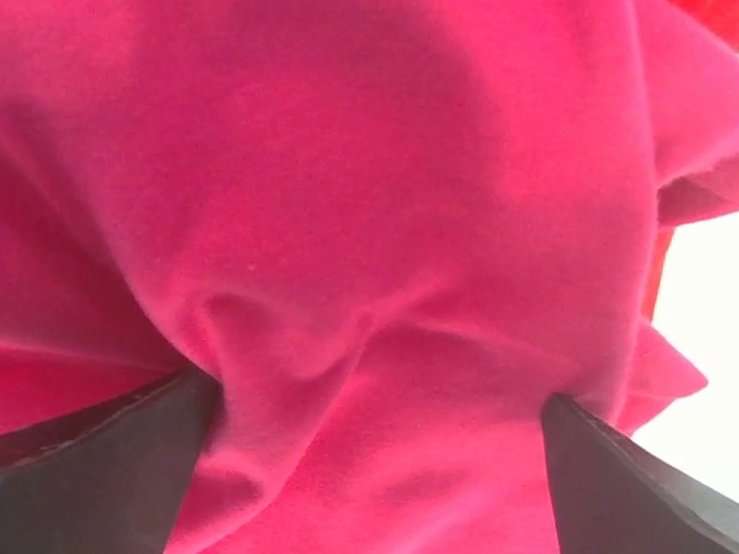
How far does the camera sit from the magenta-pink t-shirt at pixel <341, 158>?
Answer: 4.5 inches from the camera.
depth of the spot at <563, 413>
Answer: That's 4.9 inches.
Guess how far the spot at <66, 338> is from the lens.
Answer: Roughly 4.9 inches from the viewpoint.
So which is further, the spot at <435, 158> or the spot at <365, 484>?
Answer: My answer is the spot at <365, 484>.
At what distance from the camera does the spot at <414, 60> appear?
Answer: Roughly 4.1 inches from the viewpoint.
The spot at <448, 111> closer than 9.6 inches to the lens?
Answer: yes
